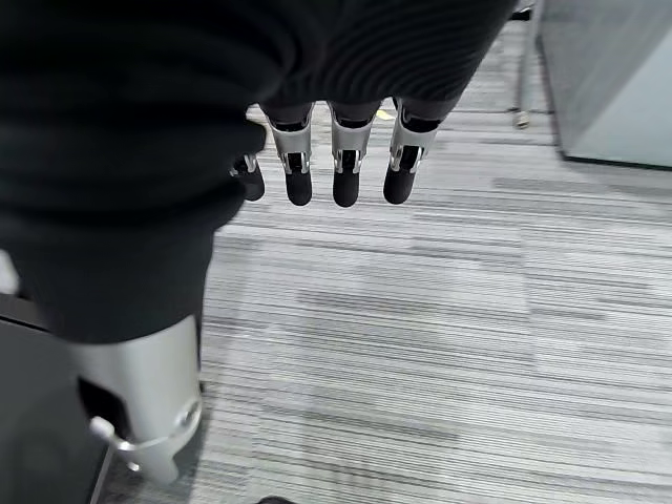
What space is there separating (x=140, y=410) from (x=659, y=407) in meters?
0.74

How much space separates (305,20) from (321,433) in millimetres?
577

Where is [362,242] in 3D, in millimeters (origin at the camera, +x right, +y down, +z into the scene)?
(88, -51, 683)

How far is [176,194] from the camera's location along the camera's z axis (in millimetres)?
53

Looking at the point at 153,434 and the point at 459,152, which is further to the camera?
the point at 459,152

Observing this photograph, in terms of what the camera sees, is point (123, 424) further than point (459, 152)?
No

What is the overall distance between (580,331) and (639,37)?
461 millimetres

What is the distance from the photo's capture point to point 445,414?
1.749 feet

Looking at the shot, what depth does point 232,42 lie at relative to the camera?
0.164ft

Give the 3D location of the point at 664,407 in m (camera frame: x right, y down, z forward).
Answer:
(0.537, 0.221, 0.506)

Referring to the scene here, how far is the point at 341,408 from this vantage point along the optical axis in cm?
55.3

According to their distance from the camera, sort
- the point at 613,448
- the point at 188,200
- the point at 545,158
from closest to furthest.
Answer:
the point at 188,200
the point at 613,448
the point at 545,158

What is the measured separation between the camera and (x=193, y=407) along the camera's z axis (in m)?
0.08

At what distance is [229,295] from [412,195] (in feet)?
1.44

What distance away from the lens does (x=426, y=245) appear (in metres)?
0.66

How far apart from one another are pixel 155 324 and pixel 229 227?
0.70m

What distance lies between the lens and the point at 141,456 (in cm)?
7.5

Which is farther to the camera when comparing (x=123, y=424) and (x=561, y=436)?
(x=561, y=436)

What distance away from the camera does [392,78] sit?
3.09 inches

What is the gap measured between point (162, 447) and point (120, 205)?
0.185 ft

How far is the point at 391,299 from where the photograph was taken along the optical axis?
624mm

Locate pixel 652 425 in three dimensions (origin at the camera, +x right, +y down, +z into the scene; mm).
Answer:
(509, 244, 497)

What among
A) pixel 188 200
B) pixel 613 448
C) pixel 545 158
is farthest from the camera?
pixel 545 158
